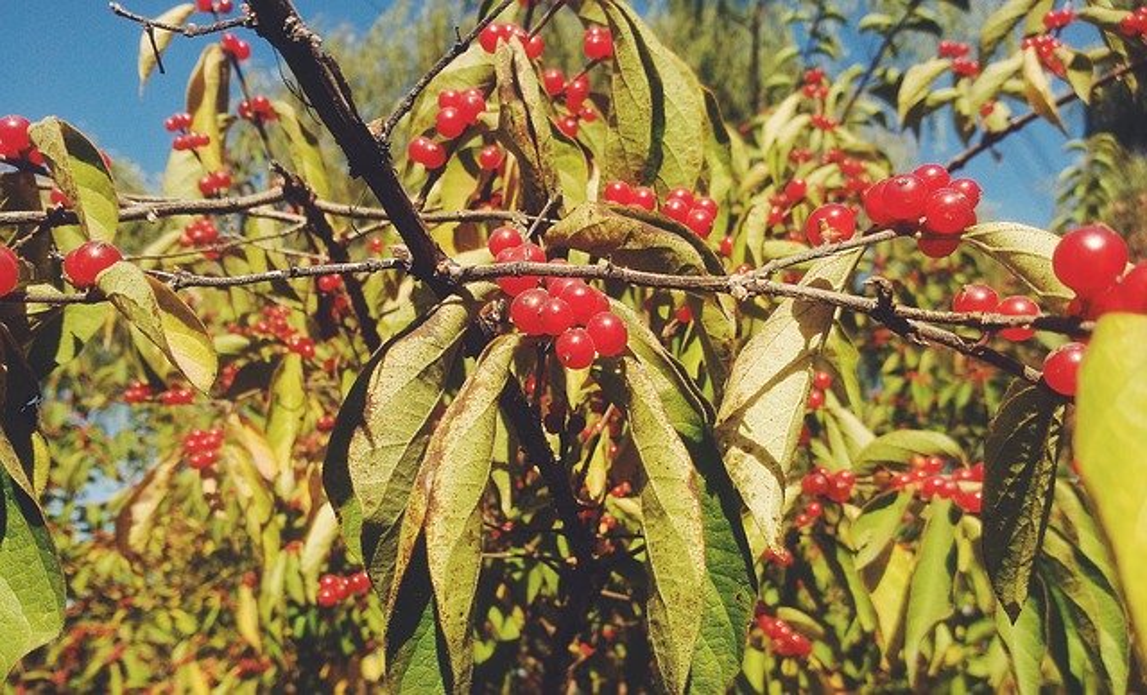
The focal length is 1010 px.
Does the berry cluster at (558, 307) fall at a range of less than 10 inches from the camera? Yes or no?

yes

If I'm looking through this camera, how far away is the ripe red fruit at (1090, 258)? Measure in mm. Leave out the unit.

113

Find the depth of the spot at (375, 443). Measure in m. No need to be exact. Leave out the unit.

0.14

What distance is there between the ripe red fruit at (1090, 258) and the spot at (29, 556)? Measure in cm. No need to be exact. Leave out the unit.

14

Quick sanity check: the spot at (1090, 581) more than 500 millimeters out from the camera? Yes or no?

no

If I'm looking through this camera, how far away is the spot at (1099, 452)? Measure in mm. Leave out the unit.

82

